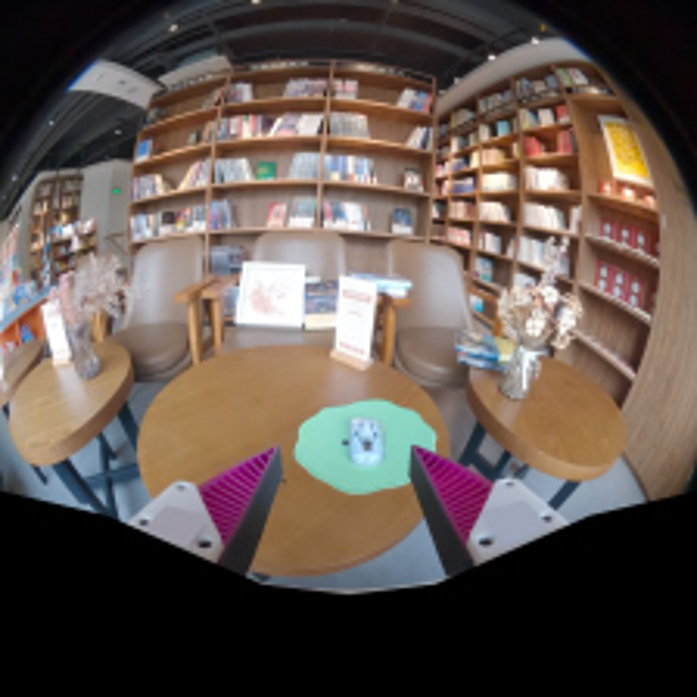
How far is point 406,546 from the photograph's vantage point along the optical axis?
27.31 inches

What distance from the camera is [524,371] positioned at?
55.2 centimetres

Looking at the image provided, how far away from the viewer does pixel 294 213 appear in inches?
73.11

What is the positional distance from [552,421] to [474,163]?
3.44 meters

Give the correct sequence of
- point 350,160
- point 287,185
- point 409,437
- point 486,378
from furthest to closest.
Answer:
point 287,185 > point 350,160 > point 486,378 > point 409,437

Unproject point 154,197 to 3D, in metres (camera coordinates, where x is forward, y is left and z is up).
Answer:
(1.512, 1.597, 1.228)

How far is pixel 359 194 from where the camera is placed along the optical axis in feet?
6.74

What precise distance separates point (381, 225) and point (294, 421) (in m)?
2.13

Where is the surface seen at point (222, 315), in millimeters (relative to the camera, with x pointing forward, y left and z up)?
(1009, 508, 127)

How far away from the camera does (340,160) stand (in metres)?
1.69

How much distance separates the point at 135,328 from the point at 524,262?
9.773ft

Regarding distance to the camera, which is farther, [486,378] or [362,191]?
[362,191]

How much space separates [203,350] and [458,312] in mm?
1319

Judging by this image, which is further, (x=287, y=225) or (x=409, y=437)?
(x=287, y=225)

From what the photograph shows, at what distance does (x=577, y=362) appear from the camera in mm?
1590

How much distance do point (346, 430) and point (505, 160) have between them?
2990 millimetres

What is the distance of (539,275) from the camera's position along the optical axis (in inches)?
81.27

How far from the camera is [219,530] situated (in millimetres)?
70

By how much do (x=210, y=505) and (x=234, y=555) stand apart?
27 mm

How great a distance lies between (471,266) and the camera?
3088 millimetres

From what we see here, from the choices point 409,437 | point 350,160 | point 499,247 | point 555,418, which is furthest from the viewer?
point 499,247

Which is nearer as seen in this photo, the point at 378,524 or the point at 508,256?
the point at 378,524

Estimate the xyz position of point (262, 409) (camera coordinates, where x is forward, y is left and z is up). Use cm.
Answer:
(50.2, 16.7, -12.0)
